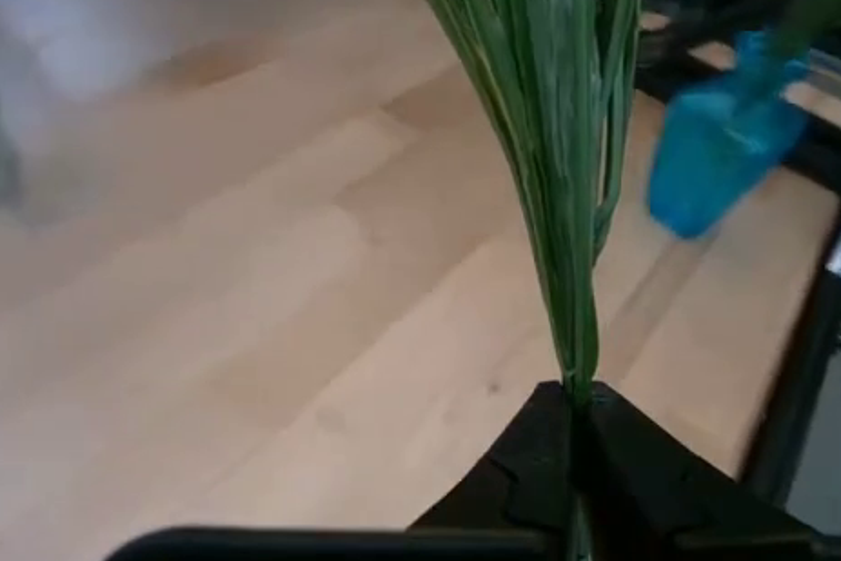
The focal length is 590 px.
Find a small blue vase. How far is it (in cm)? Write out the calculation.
Location: (734, 126)
Edges: (648, 208), (799, 58)
Apparent size = √((799 - 648)² + (208 - 58)²) = 213 px
Physical size ≈ 13.2 cm
Distance from the camera = focal length · physical size / apparent size = 590 · 13.2 / 213 = 36.6 cm
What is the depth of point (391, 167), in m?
0.407
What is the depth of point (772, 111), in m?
0.348
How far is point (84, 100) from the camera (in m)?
0.382
